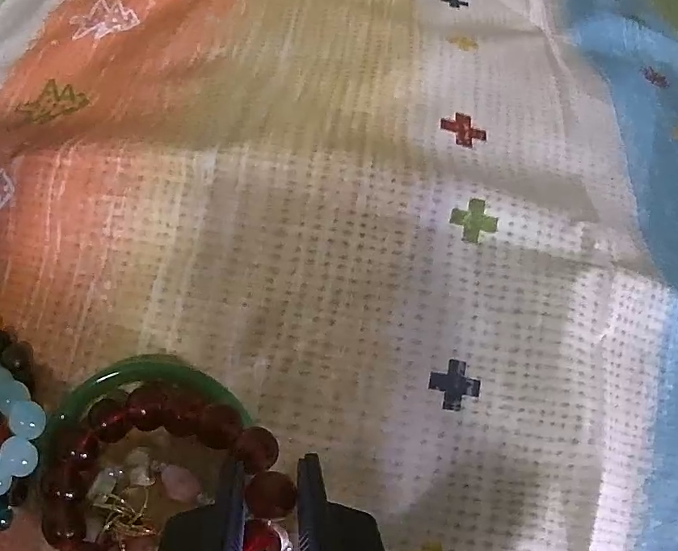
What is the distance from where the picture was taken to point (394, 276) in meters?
0.16

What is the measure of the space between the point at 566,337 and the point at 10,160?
0.22m

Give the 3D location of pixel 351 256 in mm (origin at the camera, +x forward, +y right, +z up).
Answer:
(166, 4, 6)

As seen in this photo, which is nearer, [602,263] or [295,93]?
[602,263]

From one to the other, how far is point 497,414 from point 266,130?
5.15 inches

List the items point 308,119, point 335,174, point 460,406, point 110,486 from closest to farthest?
point 110,486 → point 460,406 → point 335,174 → point 308,119

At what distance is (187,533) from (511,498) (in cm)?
9.8

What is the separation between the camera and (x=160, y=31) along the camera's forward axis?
8.99 inches

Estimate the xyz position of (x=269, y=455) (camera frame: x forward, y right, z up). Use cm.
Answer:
(12.6, -1.8, -4.8)

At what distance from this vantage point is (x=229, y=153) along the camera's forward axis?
170 mm

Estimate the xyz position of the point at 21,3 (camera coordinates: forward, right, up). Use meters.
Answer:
(0.246, -0.199, 0.194)

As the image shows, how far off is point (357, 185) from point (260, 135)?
43mm

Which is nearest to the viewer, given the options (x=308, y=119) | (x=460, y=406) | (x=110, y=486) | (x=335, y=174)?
(x=110, y=486)

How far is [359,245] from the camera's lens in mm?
167

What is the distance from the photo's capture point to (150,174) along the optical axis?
0.17m

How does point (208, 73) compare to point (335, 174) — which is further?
point (208, 73)

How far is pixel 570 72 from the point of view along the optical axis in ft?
0.78

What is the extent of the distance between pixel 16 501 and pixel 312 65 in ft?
0.69

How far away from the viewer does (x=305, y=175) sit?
0.17m

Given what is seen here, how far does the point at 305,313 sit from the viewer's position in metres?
0.16

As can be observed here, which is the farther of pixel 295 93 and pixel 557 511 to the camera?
pixel 295 93

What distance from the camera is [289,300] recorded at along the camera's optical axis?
0.16 m

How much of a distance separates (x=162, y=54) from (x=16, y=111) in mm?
78
